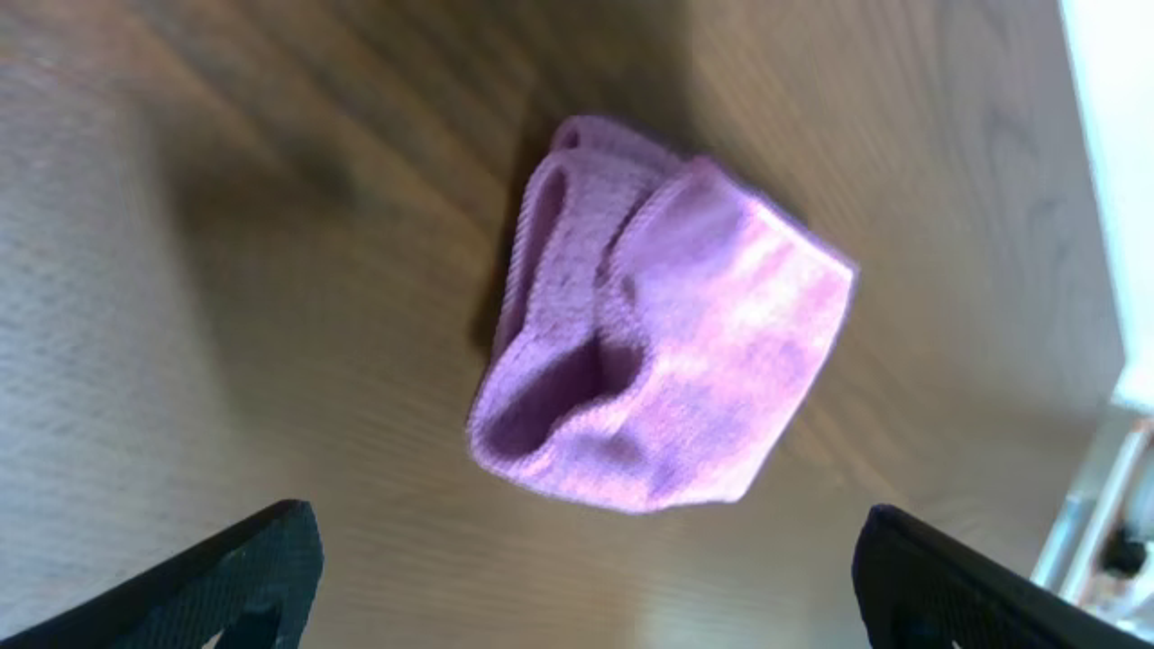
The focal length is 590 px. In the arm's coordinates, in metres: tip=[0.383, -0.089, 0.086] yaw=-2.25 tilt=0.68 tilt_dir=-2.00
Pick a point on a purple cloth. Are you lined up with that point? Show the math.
Purple cloth: pixel (675, 307)
Where the gripper would land if it went straight down: (369, 361)
Gap right in the image ≈ 0.084 m
Gap up in the image ≈ 0.012 m
Image right, in the arm's axes = (cos(yaw), sin(yaw)) = (cos(-2.25), sin(-2.25)) = (-0.628, -0.778)
Image up, in the arm's axes = (-sin(yaw), cos(yaw)) = (0.778, -0.628)
Move = gap right × image right + gap up × image up = 0.084 × (-0.628, -0.778) + 0.012 × (0.778, -0.628) = (-0.043, -0.073) m
New position = tip + move = (0.383, -0.089) + (-0.043, -0.073) = (0.340, -0.162) m
Distance to move = √((-0.043)² + (-0.073)²) = 0.085 m
Lined up (within 0.02 m)? 0.085 ≥ 0.02, so no
